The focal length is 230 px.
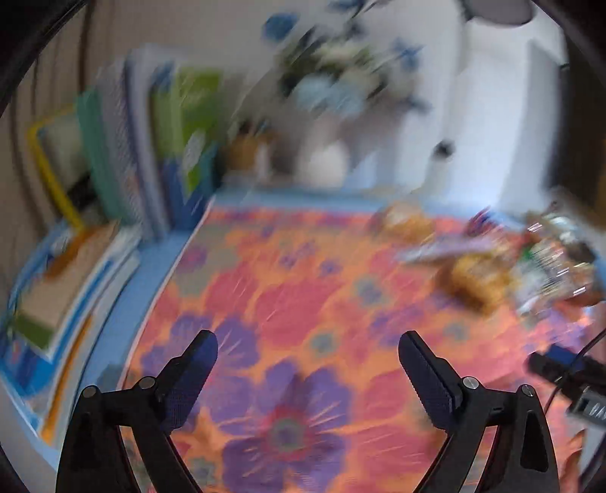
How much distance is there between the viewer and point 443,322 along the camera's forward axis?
217 mm

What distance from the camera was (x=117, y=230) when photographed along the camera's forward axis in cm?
26.2

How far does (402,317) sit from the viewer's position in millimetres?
224

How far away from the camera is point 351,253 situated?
0.966 ft

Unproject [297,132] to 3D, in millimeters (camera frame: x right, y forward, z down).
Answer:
(-12, 382, -250)

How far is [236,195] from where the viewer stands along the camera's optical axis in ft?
1.23

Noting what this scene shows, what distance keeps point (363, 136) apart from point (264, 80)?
219 millimetres

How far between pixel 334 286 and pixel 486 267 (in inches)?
7.78

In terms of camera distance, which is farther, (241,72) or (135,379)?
(241,72)

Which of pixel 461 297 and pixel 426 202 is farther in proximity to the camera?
pixel 426 202

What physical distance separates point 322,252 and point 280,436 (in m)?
0.21

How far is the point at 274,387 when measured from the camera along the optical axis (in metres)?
0.17

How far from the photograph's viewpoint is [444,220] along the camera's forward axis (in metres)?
0.34

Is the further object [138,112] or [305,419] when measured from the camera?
[138,112]

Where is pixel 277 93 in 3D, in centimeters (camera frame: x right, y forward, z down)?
(-5.0, 33.7, -31.8)

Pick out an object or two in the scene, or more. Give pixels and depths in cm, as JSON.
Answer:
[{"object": "floral cloth", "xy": [295, 288], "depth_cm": 24.8}]

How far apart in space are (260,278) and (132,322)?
0.544 ft

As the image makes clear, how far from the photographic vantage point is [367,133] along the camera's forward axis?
15.32 inches
